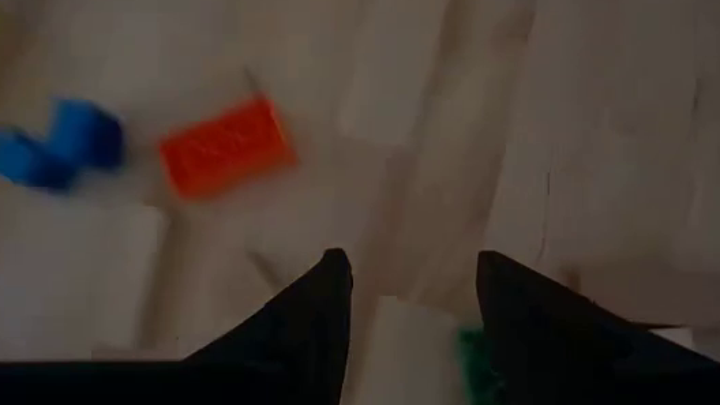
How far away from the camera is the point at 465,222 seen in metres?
0.233

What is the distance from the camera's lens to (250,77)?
0.857 feet

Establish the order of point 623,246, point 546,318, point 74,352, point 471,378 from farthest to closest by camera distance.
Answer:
1. point 74,352
2. point 623,246
3. point 471,378
4. point 546,318

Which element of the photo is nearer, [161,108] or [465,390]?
[465,390]

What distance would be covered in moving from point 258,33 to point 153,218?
124mm

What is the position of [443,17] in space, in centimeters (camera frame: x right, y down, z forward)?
(4.9, -10.9, 25.5)

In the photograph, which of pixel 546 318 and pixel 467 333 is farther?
pixel 467 333

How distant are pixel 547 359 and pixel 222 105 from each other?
0.227 m

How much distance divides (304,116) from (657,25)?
208 millimetres

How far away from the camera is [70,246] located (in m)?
0.255

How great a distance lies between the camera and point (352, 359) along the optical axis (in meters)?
0.227

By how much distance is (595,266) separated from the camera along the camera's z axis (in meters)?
0.222

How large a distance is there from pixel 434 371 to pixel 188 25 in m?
0.246

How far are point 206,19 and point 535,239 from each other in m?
0.232

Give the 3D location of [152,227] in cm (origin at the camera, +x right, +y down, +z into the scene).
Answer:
(-10.9, 1.3, 23.7)

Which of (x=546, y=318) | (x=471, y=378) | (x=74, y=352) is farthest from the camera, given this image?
(x=74, y=352)

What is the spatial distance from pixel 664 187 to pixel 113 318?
295 mm

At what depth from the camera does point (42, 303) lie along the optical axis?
0.822 feet

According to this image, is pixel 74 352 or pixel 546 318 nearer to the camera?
pixel 546 318

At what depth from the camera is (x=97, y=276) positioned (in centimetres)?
25.0

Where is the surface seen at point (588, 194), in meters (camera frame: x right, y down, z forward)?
(0.121, -0.004, 0.228)

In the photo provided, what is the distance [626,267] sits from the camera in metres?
0.219

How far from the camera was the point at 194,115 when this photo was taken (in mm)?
255
